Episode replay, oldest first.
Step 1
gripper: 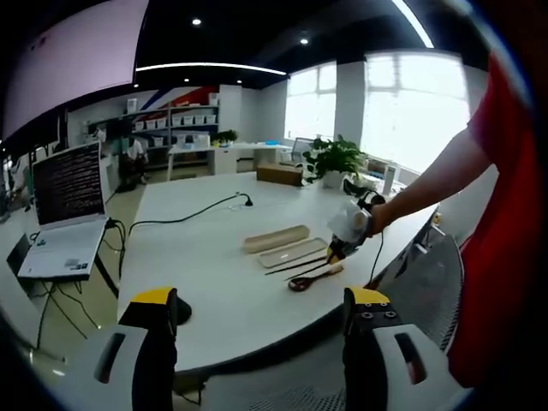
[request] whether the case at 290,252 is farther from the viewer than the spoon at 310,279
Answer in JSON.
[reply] {"value": true}
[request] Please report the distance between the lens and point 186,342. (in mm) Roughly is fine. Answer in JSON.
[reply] {"value_mm": 249}
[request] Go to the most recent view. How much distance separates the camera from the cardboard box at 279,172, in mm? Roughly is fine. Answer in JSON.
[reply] {"value_mm": 1210}
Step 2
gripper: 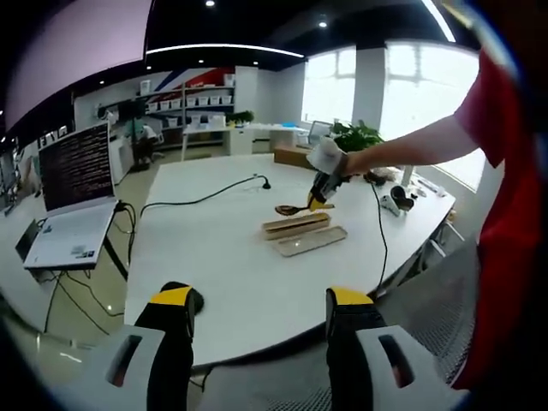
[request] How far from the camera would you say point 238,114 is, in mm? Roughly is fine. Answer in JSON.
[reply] {"value_mm": 3362}
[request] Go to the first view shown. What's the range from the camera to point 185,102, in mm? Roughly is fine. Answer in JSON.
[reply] {"value_mm": 4980}
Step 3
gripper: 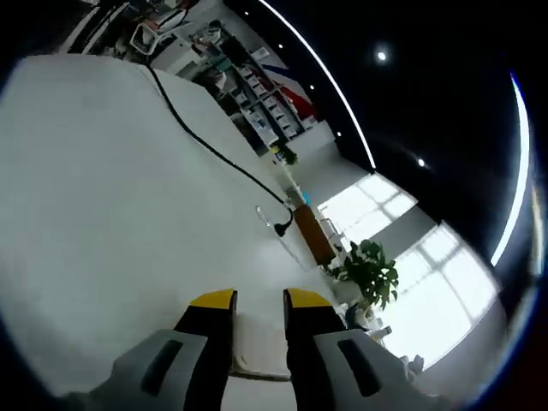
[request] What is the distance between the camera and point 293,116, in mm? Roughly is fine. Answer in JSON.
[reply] {"value_mm": 5148}
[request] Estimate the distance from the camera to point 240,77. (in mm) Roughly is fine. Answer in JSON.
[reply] {"value_mm": 4475}
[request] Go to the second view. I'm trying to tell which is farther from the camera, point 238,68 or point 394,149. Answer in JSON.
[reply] {"value": "point 238,68"}
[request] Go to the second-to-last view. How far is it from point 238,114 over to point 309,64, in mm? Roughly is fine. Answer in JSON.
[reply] {"value_mm": 2498}
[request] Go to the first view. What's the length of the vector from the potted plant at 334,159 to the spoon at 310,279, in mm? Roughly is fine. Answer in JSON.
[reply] {"value_mm": 956}
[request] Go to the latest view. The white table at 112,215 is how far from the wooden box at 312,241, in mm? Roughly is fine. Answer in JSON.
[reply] {"value_mm": 813}
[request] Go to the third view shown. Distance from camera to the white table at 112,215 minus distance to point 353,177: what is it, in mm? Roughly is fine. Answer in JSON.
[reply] {"value_mm": -4526}
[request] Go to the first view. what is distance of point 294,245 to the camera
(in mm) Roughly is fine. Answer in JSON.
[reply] {"value_mm": 568}
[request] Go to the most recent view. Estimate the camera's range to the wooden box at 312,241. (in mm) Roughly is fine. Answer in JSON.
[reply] {"value_mm": 825}
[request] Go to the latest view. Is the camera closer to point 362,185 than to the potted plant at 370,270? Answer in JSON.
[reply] {"value": false}
